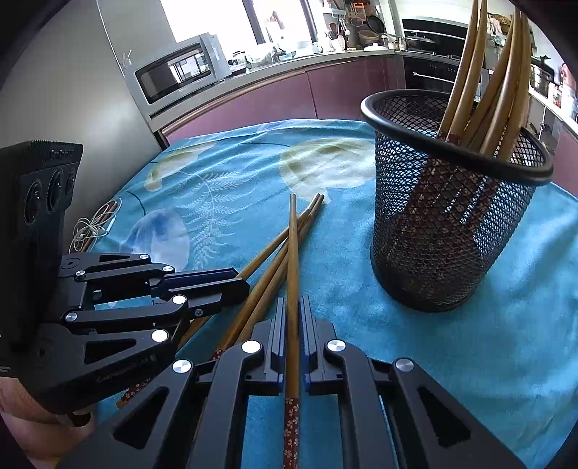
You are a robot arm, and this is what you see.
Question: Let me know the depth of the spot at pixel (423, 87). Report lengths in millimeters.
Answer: I'd say 1358 mm.

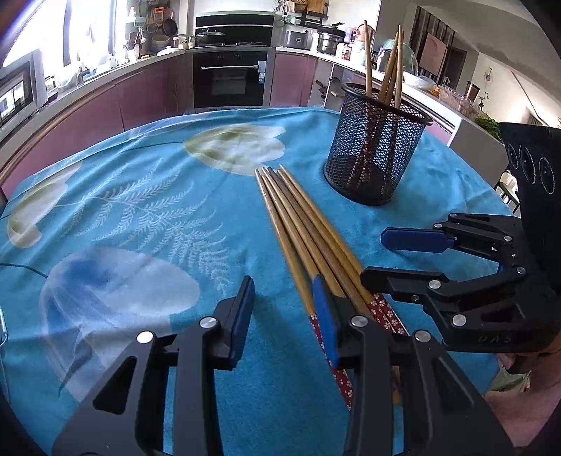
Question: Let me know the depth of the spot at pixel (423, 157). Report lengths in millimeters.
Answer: I'd say 307 mm.

